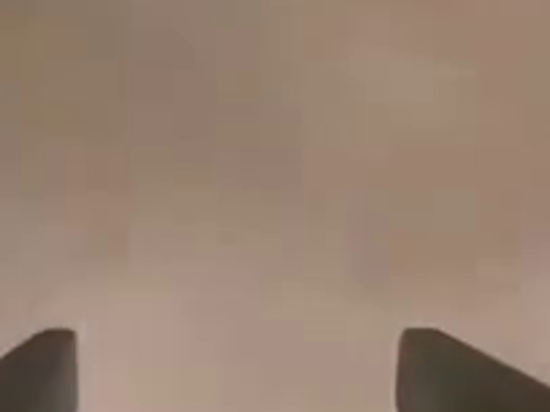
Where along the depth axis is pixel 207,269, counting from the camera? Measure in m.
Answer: Roughly 0.121 metres.
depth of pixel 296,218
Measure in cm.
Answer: 11.8 centimetres.
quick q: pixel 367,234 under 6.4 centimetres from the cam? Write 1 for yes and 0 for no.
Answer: 0
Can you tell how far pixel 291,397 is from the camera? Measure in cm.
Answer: Depth: 12.8 centimetres.
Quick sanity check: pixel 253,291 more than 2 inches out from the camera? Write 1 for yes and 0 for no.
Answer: 1
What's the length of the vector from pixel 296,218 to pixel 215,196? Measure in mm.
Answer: The distance is about 11 millimetres.
